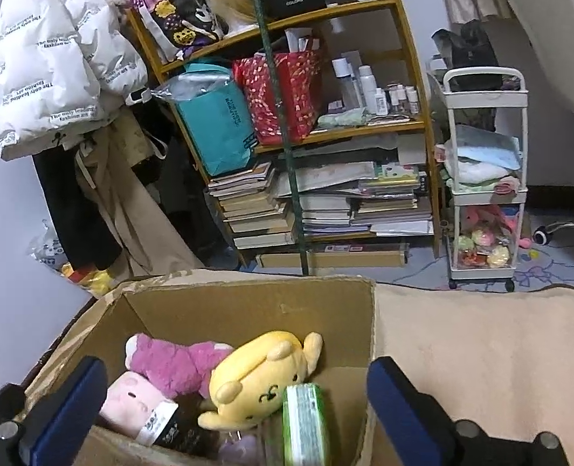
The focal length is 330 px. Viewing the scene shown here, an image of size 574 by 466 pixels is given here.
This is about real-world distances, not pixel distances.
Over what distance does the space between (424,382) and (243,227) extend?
877mm

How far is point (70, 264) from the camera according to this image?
95.8 cm

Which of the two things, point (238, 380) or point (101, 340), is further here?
point (101, 340)

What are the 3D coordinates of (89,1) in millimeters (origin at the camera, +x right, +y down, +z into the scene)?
(-501, -667, 630)

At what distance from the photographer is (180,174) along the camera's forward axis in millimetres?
1105

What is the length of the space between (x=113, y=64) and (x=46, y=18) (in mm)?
241

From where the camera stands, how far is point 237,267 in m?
1.201

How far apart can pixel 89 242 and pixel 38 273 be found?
31.0cm

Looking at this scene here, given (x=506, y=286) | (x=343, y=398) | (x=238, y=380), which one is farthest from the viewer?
(x=506, y=286)

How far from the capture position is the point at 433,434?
66 millimetres

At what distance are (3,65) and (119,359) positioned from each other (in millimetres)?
786

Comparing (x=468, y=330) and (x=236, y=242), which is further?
(x=236, y=242)

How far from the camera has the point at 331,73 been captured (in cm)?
93.5

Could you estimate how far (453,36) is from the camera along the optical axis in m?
0.540

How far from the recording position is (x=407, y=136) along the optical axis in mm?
864

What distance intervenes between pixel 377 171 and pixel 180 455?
0.904 metres

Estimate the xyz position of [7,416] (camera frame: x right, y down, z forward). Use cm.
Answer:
(-14.6, 9.5, 10.8)

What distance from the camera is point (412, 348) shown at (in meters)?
0.295

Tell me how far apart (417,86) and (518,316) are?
2.049 ft

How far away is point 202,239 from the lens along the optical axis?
1.184 meters

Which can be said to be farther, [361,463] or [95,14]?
[95,14]

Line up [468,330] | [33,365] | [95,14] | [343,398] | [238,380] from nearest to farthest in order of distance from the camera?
1. [238,380]
2. [343,398]
3. [468,330]
4. [95,14]
5. [33,365]

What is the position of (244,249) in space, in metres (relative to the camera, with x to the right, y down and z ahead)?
(-0.143, 0.055, 1.130)
